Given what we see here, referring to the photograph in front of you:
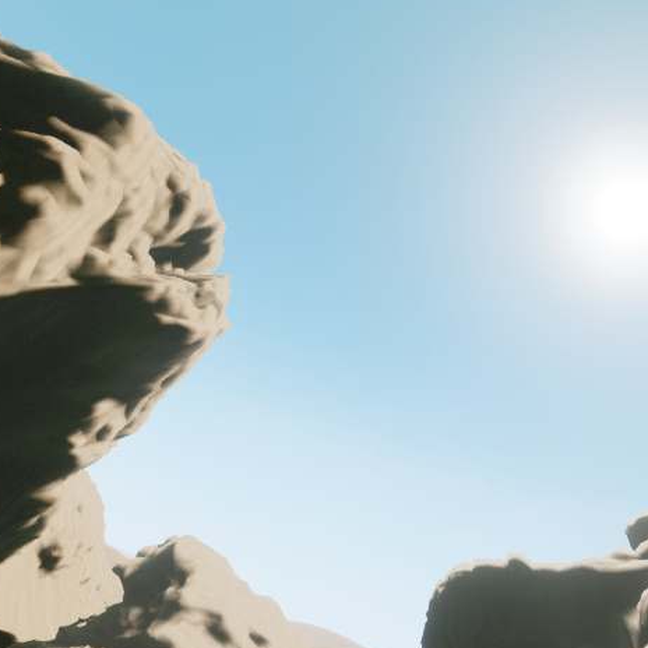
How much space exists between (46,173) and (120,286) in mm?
8759

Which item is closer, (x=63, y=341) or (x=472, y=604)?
(x=63, y=341)

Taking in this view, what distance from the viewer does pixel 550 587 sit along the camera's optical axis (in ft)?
141

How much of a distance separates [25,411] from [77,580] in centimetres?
2075

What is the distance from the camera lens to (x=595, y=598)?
38856 millimetres

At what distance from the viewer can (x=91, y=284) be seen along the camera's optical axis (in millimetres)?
28740

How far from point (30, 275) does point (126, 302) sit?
6.30 metres

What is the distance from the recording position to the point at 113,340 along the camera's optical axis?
31244 mm

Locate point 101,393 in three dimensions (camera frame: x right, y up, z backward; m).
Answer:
(-16.51, -4.93, -34.06)

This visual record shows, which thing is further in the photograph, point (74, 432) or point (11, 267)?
point (74, 432)

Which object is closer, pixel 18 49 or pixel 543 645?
pixel 18 49

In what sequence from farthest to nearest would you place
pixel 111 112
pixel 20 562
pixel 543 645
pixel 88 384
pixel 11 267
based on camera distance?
pixel 543 645 → pixel 20 562 → pixel 88 384 → pixel 111 112 → pixel 11 267

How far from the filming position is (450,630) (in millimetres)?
48035

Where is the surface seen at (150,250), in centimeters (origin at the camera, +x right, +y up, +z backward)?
(-1338, 585, -3462)

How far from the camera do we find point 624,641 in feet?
111

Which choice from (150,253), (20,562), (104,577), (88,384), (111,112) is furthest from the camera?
(104,577)

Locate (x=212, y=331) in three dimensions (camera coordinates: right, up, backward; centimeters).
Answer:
(-907, -42, -3706)

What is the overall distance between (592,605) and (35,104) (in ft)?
177

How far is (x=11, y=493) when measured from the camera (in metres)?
32.8

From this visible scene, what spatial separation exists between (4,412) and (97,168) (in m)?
17.0

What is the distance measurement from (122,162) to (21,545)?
31087mm

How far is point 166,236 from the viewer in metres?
34.2

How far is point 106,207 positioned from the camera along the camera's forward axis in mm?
26925
